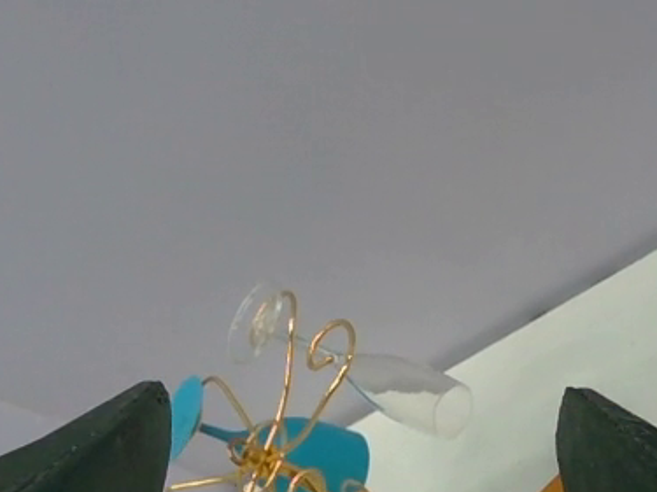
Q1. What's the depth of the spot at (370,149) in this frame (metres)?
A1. 0.698 m

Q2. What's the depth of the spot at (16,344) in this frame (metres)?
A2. 0.917 m

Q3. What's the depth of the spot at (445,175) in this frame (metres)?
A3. 0.715 m

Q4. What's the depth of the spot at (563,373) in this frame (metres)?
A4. 0.769 m

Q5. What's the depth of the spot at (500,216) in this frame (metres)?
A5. 0.749 m

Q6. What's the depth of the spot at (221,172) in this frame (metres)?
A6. 0.723 m

